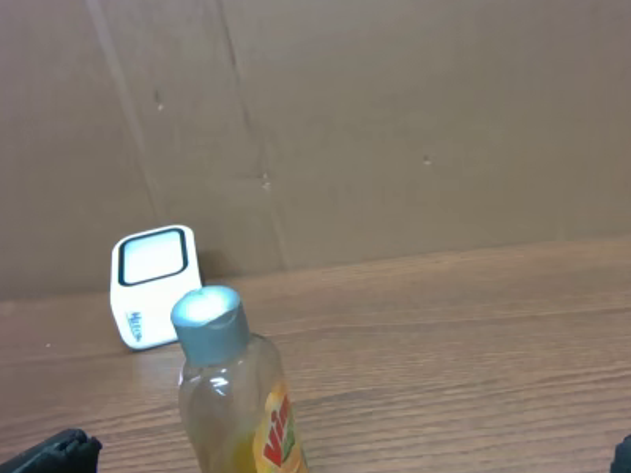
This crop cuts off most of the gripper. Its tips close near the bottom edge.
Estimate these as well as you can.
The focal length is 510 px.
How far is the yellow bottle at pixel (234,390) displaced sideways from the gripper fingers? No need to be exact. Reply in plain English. Compared with the fingertips, the yellow bottle at pixel (234,390) sits off to the side by 0.06 m to the left.
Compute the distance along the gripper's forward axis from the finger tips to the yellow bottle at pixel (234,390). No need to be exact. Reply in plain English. Measured along the approach axis, the fingertips are short of the yellow bottle at pixel (234,390) by 0.11 m.
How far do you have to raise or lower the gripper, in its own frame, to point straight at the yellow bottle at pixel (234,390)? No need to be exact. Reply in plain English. The gripper's vertical error to the yellow bottle at pixel (234,390), expressed in its own frame, is 0.07 m down.
